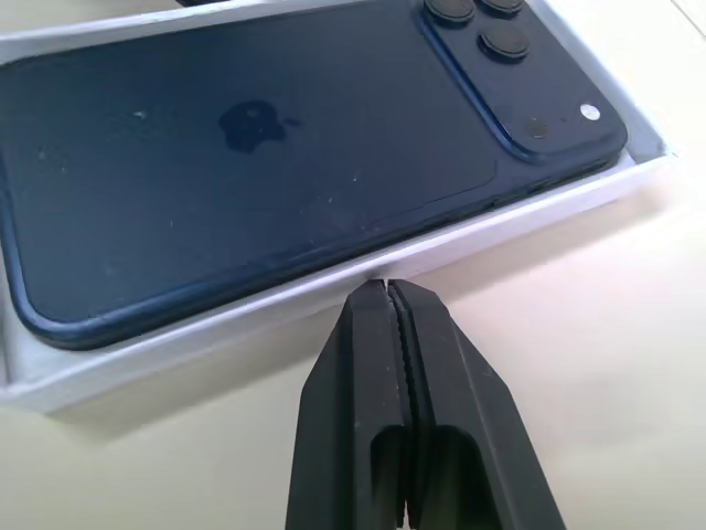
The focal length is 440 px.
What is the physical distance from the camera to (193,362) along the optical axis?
10.3 cm

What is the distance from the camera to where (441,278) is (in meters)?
0.118

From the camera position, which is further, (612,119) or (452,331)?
(612,119)

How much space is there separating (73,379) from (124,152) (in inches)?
1.93

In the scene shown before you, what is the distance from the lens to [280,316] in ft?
0.325

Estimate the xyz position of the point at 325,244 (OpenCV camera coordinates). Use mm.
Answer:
(-4, -4, 93)

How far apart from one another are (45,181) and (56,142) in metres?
0.010

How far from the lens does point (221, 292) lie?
0.087 meters

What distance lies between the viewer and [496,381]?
6.5cm

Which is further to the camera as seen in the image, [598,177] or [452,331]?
[598,177]

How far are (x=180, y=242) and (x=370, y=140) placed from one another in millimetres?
50

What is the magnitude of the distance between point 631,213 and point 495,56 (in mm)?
68

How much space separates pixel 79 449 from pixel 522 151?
127 millimetres

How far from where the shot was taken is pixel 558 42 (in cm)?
13.6

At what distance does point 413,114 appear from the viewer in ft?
0.369

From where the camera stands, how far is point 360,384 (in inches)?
2.41

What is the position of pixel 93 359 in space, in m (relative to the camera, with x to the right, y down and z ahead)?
(-0.048, 0.018, 0.081)

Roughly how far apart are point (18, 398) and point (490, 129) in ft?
0.406

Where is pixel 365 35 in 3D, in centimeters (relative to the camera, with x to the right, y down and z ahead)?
(0.5, -6.5, 12.4)

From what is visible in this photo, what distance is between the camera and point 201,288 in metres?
0.086

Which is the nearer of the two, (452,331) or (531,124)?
(452,331)
